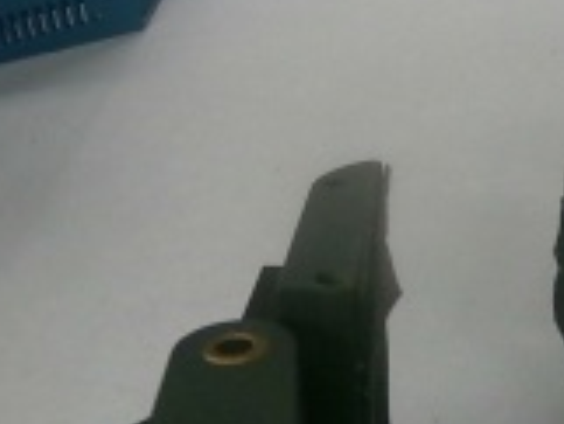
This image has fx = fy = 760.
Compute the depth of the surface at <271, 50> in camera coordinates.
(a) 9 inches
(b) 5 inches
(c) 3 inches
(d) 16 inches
(a) 9 inches
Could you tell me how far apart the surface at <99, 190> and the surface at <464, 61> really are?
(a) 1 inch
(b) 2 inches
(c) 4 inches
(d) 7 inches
(c) 4 inches
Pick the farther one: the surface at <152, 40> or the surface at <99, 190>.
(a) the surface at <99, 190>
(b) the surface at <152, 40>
(b) the surface at <152, 40>
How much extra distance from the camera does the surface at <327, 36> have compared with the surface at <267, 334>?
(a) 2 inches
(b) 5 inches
(b) 5 inches
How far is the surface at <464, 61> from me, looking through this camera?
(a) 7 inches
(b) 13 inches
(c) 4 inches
(a) 7 inches
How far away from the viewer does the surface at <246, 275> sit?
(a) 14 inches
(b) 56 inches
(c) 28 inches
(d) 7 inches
(d) 7 inches
